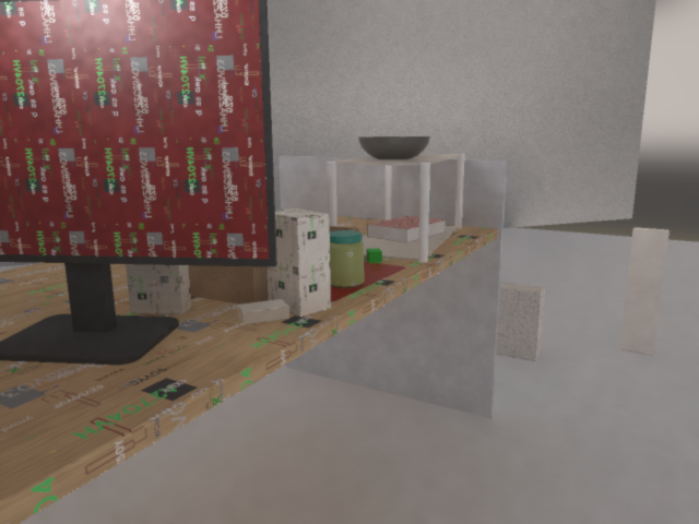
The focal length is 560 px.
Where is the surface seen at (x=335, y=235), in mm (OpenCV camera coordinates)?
(-26, -51, 1058)

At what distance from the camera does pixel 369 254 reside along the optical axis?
126.8cm

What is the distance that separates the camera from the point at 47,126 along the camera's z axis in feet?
2.450

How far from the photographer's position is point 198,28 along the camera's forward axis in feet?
2.287

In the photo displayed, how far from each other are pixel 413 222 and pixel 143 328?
2.982ft

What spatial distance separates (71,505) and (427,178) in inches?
47.66

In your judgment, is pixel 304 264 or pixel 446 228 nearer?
pixel 304 264

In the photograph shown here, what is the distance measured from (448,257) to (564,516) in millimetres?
701

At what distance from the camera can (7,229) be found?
2.584 ft

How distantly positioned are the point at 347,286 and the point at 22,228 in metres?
0.544

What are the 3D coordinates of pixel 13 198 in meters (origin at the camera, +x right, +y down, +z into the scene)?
(-0.466, -0.089, 0.776)

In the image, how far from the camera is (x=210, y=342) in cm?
80.6

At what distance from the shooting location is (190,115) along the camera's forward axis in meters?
0.723

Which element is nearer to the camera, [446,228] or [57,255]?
[57,255]

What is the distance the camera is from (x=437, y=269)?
50.54 inches

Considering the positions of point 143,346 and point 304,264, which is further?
point 304,264

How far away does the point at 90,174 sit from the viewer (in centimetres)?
75.6
